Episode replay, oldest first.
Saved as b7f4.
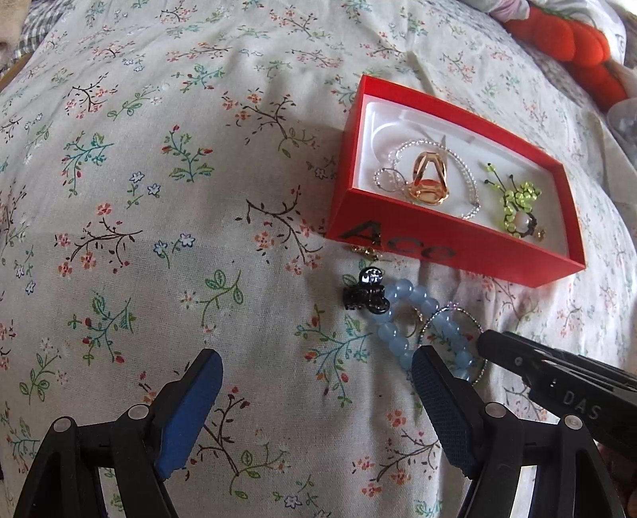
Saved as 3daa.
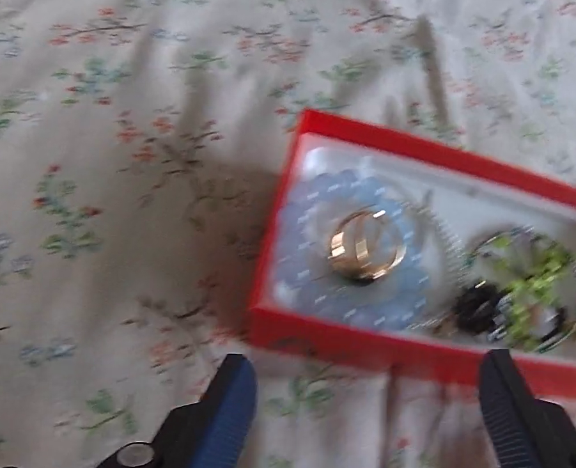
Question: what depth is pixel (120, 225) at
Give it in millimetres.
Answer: 213 millimeters

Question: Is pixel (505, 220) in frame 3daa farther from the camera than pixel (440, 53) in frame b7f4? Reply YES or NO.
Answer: NO

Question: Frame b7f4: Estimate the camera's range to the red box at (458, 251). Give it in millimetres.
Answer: 162 millimeters

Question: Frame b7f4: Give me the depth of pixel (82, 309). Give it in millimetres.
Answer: 123 millimeters

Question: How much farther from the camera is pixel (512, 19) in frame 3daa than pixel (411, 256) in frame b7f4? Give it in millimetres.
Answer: 175 millimeters

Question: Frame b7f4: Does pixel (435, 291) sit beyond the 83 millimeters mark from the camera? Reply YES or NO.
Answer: YES

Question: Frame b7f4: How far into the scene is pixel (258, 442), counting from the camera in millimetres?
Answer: 128 millimeters

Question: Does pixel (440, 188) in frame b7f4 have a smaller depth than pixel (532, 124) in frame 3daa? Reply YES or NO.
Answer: YES

